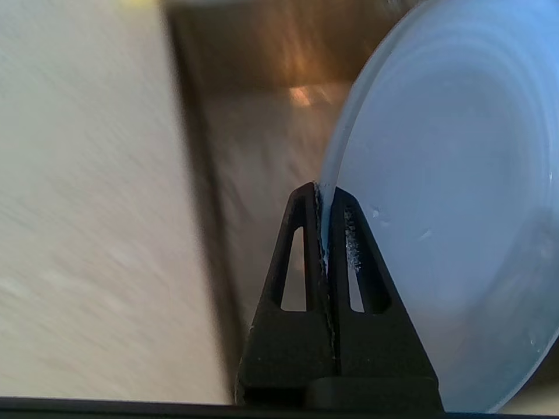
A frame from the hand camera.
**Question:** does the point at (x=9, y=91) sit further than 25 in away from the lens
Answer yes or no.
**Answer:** No

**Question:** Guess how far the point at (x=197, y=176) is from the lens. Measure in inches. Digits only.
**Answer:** 12.2

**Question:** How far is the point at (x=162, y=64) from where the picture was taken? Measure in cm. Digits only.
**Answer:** 32.3

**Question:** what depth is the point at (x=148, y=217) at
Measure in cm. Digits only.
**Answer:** 29.6

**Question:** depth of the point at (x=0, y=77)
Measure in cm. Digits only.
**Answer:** 30.5

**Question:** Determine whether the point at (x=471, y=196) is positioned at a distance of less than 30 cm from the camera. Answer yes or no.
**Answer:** Yes

